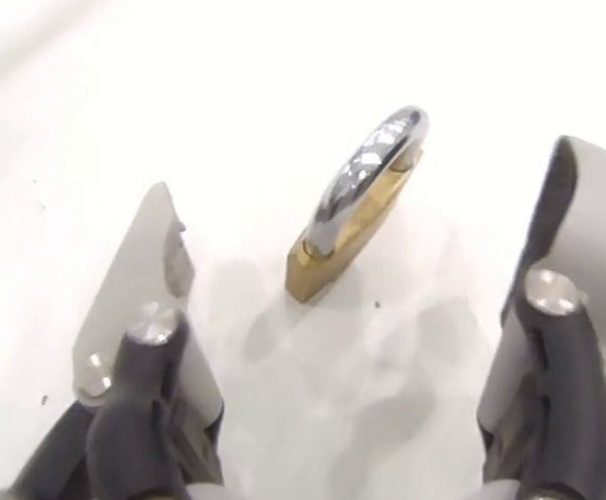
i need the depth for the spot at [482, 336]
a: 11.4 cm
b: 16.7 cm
b
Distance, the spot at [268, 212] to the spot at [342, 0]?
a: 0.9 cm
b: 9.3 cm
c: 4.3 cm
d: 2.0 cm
b
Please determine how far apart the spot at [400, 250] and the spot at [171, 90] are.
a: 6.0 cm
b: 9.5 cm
b
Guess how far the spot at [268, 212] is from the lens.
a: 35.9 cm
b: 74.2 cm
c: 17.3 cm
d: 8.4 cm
c
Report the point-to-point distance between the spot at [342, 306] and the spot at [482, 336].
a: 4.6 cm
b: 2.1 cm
a
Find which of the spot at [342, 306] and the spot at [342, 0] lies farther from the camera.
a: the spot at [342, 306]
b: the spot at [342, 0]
b
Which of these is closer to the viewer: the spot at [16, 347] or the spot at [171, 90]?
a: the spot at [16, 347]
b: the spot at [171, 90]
a
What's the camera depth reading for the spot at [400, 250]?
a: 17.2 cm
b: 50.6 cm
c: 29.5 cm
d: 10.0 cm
a
